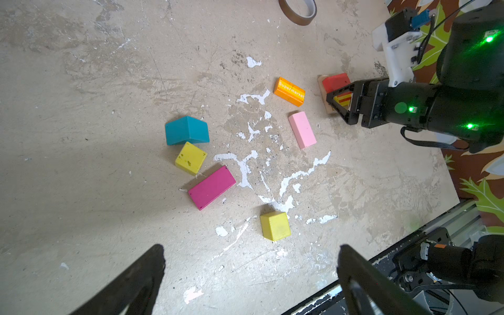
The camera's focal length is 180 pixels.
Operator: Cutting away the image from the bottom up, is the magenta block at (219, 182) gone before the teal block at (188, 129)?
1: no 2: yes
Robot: 2: yes
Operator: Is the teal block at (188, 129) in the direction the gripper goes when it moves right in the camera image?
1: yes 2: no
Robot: 2: no
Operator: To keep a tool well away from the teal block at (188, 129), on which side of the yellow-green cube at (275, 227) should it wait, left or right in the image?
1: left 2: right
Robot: 2: right
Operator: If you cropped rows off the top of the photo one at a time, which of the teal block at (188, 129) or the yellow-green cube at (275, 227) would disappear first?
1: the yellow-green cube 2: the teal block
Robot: 2: the teal block
